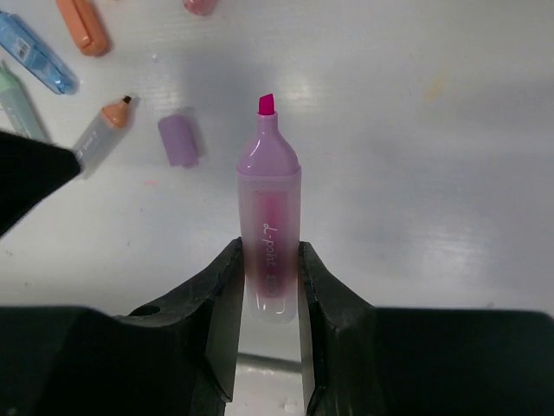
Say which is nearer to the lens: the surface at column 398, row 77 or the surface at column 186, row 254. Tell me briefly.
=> The surface at column 398, row 77, by the look of it.
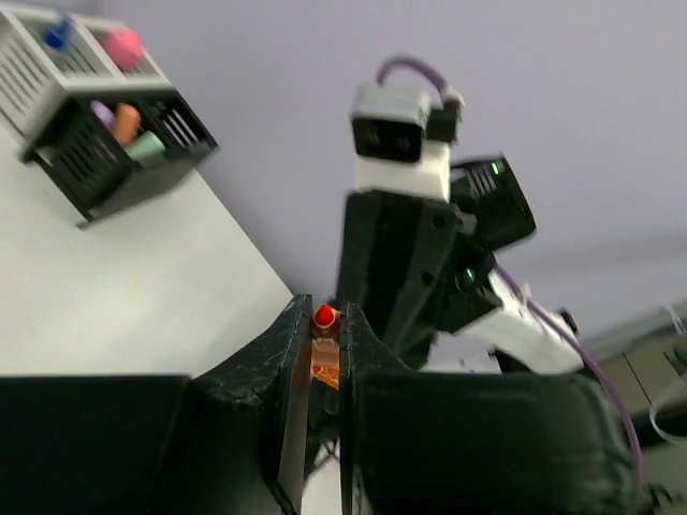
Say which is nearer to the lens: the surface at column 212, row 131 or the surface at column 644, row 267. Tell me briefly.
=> The surface at column 644, row 267, by the look of it.
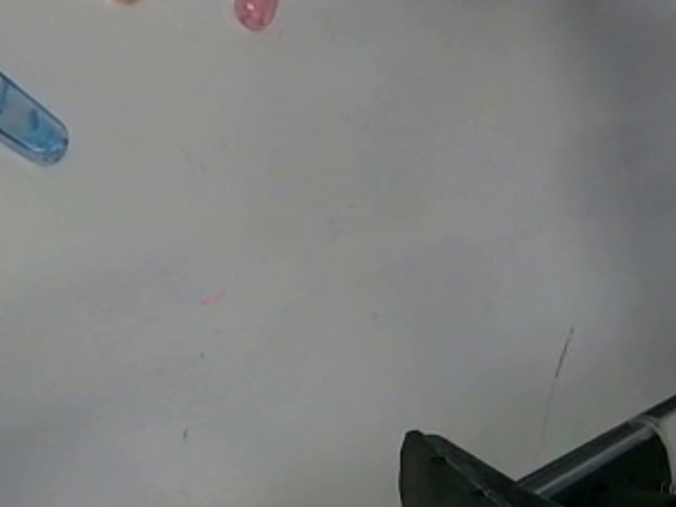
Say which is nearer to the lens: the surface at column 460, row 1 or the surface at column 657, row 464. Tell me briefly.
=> The surface at column 460, row 1, by the look of it.
